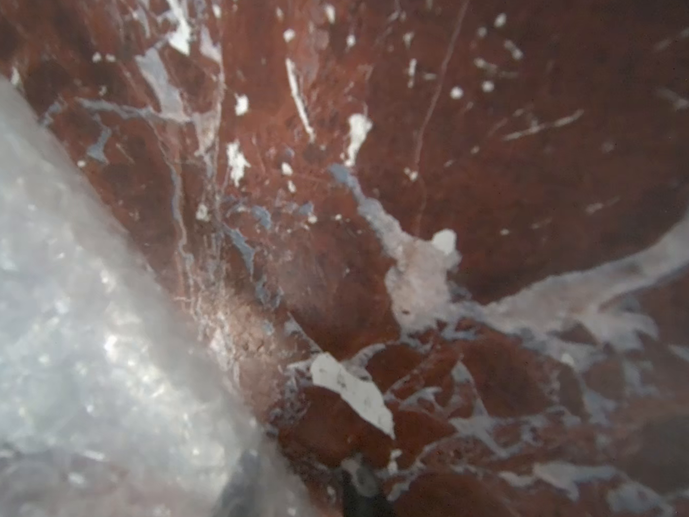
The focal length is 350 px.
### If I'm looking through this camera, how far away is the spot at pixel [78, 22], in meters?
0.079 m.

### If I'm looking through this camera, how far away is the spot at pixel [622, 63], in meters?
0.073 m.

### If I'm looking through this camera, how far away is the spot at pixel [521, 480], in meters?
0.093 m.

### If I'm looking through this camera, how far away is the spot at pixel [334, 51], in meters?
0.077 m.

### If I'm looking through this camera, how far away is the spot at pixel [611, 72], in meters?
0.074 m.

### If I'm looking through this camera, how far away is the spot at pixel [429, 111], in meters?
0.078 m.

